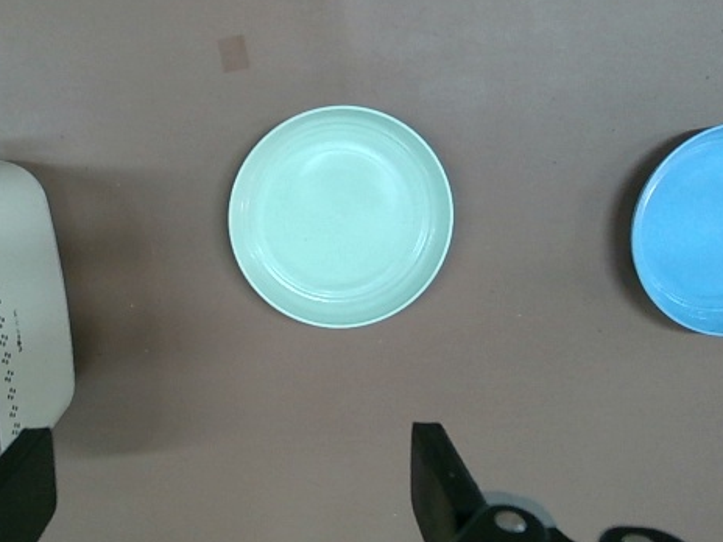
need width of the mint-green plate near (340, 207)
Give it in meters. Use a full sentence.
The mint-green plate near (340, 207) is roughly 0.200 m across.

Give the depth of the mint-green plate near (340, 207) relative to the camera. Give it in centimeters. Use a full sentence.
From the viewpoint of this photo, the mint-green plate near (340, 207) is 55.0 cm away.

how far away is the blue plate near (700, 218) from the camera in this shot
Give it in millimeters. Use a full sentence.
In camera coordinates, the blue plate near (700, 218) has a depth of 557 mm.

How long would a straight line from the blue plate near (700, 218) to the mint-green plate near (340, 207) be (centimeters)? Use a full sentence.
distance from the blue plate near (700, 218) to the mint-green plate near (340, 207) is roughly 33.7 cm

